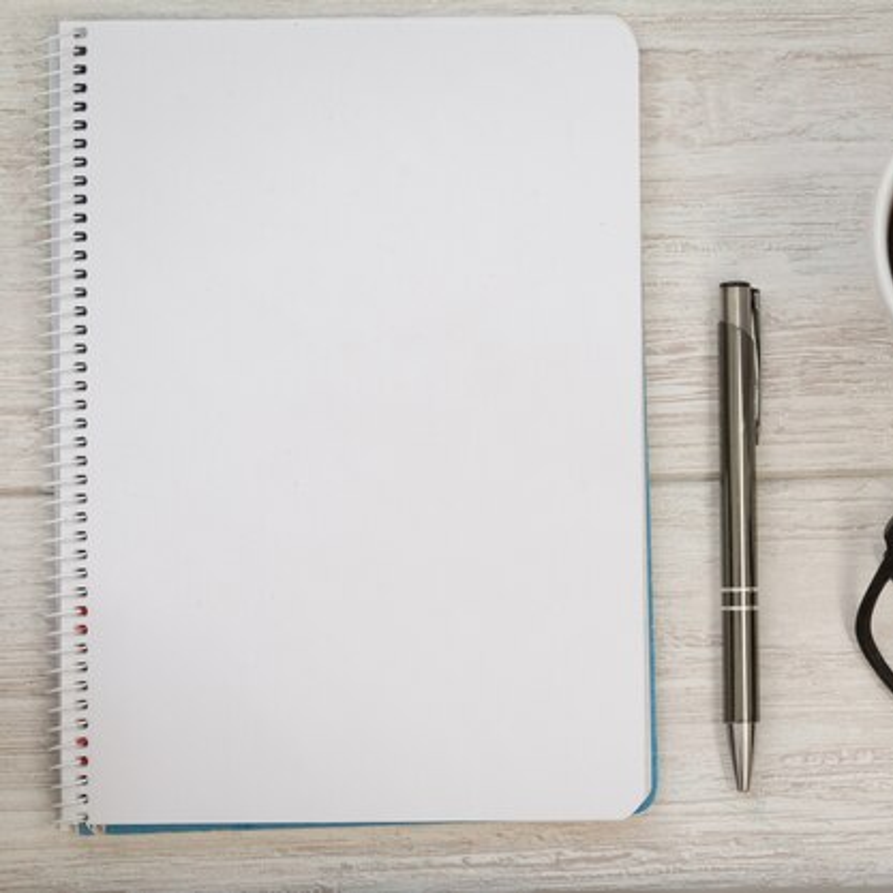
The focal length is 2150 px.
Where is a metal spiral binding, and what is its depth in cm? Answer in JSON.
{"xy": [65, 414], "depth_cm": 57.5}
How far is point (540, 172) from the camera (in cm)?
57.6
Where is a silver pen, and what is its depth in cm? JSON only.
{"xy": [739, 519], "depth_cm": 57.1}
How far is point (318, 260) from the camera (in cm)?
57.6
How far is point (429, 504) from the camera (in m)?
0.575
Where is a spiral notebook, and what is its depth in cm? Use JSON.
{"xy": [345, 422], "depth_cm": 57.5}
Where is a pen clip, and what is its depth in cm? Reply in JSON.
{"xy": [757, 365], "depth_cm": 57.5}
